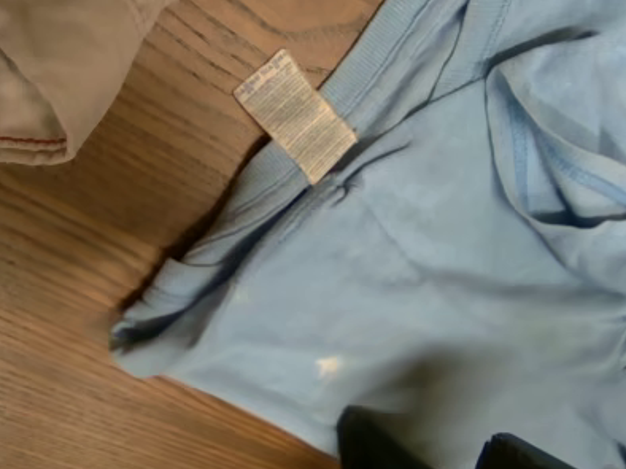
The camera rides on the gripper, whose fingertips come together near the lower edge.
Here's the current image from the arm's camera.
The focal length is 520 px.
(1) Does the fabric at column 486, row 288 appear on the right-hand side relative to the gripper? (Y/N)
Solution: Y.
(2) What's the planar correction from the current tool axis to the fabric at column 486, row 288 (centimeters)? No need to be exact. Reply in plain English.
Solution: The gripper should go 12 cm to the right and 5 cm down.
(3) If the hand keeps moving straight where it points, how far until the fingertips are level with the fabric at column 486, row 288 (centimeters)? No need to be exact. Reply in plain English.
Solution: Approx. 15 cm.
